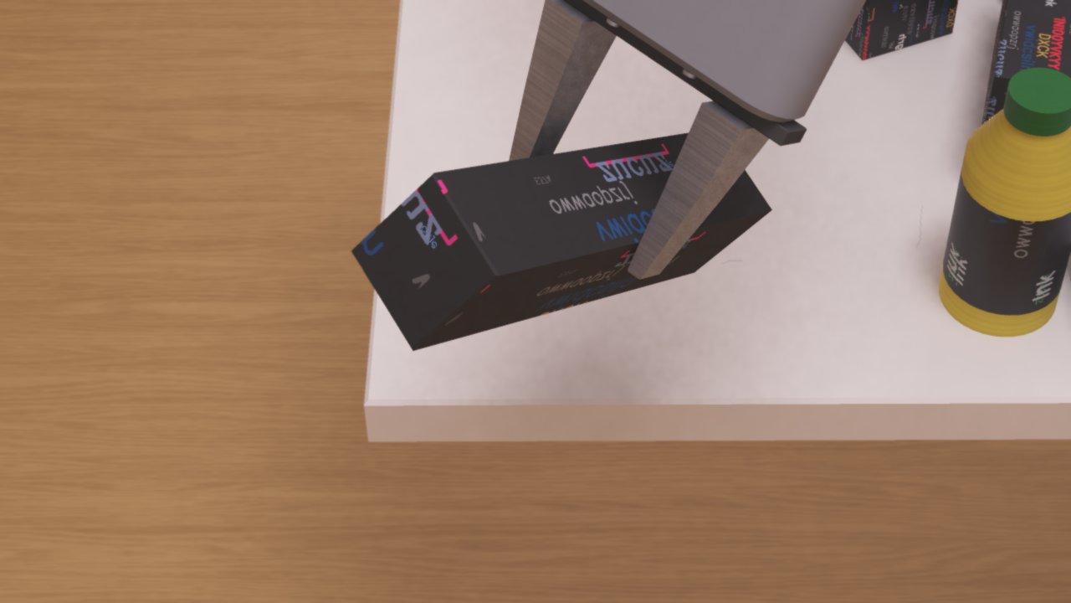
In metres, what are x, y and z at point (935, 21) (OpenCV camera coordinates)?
(0.215, -0.150, 1.046)

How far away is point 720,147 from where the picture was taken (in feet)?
2.111

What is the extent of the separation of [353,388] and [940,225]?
1201 millimetres

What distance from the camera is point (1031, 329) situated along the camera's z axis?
0.908 metres

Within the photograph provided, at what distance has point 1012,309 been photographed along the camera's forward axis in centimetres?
89.4

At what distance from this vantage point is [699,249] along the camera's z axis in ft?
2.431

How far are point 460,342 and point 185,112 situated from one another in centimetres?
155.6

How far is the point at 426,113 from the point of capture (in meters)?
1.022

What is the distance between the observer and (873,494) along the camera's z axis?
197.7 centimetres

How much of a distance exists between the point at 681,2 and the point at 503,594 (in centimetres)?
132.1

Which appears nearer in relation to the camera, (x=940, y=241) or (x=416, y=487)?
(x=940, y=241)

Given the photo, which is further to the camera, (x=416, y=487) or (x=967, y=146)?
(x=416, y=487)

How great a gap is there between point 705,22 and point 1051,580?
1391mm

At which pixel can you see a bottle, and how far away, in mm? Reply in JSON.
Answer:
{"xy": [1012, 212], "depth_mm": 852}

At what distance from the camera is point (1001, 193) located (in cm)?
84.7

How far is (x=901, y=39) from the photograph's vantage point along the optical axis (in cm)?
104.5

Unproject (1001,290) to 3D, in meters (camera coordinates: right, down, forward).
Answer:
(0.212, -0.005, 0.886)

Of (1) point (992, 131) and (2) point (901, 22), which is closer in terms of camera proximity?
(1) point (992, 131)
